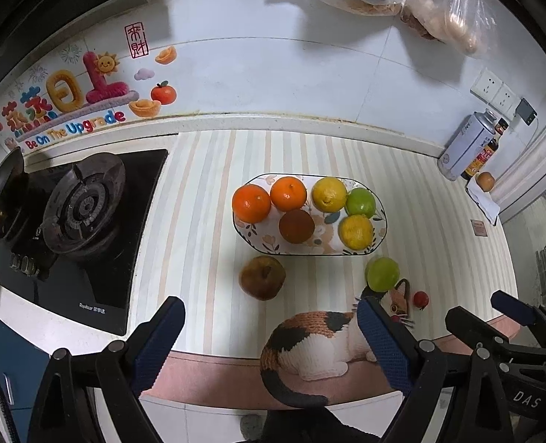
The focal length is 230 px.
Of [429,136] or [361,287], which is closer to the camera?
[361,287]

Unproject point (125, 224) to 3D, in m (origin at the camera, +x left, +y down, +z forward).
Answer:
(0.285, 0.003, 0.374)

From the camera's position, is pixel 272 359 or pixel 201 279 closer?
pixel 272 359

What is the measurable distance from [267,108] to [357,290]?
1.369 feet

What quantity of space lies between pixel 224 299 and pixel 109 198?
1.014 ft

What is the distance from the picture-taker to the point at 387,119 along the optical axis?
468 mm

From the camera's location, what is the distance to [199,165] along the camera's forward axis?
17.78 inches

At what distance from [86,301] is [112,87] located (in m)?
0.459

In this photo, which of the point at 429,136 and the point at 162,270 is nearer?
the point at 162,270

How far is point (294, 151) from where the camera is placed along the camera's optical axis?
486mm

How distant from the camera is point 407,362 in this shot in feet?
0.192

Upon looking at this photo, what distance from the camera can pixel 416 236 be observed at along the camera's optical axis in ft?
1.341

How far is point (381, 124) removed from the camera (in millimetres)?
486

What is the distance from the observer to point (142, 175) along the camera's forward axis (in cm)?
43.0

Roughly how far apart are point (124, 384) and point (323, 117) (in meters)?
0.556

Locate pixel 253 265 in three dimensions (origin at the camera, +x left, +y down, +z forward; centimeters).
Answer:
(2.7, 6.0, 30.8)

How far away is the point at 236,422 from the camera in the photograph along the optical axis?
2.512 feet

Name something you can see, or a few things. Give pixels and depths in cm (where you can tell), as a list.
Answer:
- brown pear (263, 277): 30.1 cm
- oval flowered plate (380, 219): 39.2 cm
- gas stove (79, 211): 36.2 cm
- green fruit (382, 273): 32.5 cm
- pan (0, 189)
